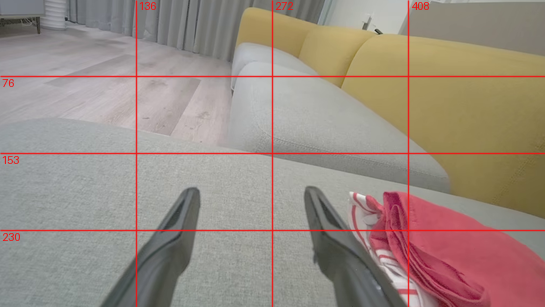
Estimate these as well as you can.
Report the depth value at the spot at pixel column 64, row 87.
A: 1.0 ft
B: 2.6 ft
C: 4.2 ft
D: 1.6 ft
C
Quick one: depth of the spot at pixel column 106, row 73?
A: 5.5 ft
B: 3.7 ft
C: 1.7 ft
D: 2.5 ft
A
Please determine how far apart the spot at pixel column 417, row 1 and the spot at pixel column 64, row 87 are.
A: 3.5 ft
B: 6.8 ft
B
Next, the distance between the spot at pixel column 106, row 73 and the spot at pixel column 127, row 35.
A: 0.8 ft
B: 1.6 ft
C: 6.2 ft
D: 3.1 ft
C
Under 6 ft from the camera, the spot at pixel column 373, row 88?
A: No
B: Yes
B
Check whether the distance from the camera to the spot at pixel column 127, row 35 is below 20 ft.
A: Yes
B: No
A
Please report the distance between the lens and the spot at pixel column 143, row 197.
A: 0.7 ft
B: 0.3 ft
A
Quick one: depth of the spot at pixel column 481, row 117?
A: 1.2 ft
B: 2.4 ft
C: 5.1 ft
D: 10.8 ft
B
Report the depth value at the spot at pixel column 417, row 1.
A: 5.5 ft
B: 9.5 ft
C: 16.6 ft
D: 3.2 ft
A
